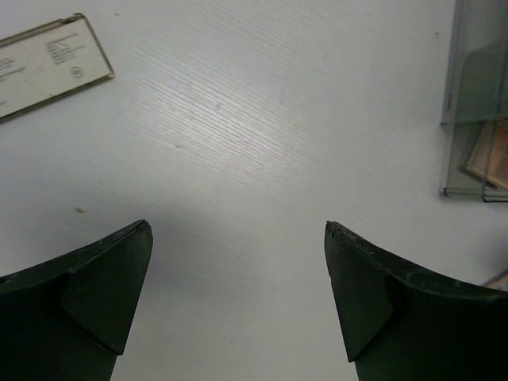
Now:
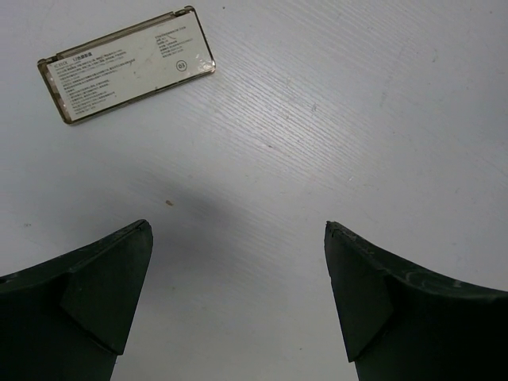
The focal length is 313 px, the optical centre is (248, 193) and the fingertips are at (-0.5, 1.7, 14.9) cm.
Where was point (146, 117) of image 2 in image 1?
[45, 125]
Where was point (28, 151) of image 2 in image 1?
out of view
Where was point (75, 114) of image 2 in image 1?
out of view
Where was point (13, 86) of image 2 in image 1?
out of view
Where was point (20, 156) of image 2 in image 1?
out of view
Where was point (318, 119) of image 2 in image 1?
[223, 117]
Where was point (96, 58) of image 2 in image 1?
out of view
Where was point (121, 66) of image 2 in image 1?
[11, 74]
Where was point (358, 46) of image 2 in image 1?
[253, 47]
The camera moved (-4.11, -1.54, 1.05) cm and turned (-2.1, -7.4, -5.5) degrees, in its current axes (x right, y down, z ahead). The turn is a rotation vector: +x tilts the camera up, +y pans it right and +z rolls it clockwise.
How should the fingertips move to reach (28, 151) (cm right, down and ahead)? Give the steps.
Match in image 1: out of view, so can't triangulate
Estimated depth ~ 25.4 cm
Right of the camera ~ -18.1 cm
Down from the camera ~ -3.5 cm
Offset = (right, down, depth) - fingertips = (-18.1, -3.5, 25.4) - (-0.5, 1.7, 14.9) = (-17.6, -5.2, 10.5) cm
Between the fingers? no
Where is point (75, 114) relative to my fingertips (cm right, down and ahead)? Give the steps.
Match in image 1: out of view, so can't triangulate
Estimated depth ~ 24.5 cm
Right of the camera ~ -13.7 cm
Down from the camera ~ -6.3 cm
Offset = (right, down, depth) - fingertips = (-13.7, -6.3, 24.5) - (-0.5, 1.7, 14.9) = (-13.2, -8.0, 9.6) cm
Between the fingers? no
